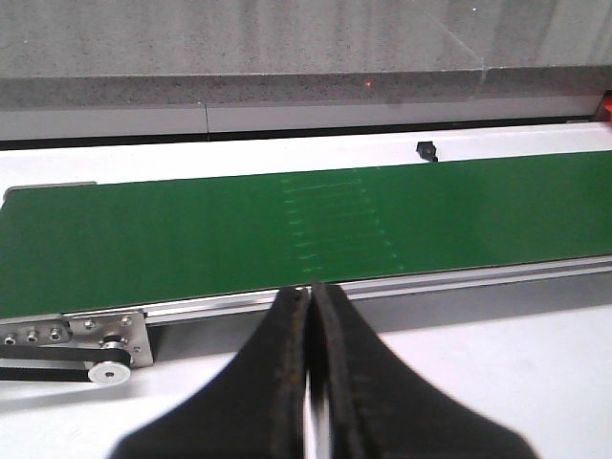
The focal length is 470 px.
Q: Estimate depth: the point at [574, 404]. Report lengths in inches. Spell it out.
A: Fifteen inches
Q: Out of the point at [559, 286] and the point at [222, 88], which is closer in?
A: The point at [559, 286]
Q: In this picture, how far from the camera is the point at [49, 36]? Report lengths in inches. Spell it out.
A: Twenty-five inches
Q: How far does the camera sit from the point at [205, 223]? Report lengths in inches. Spell it out.
A: Sixteen inches
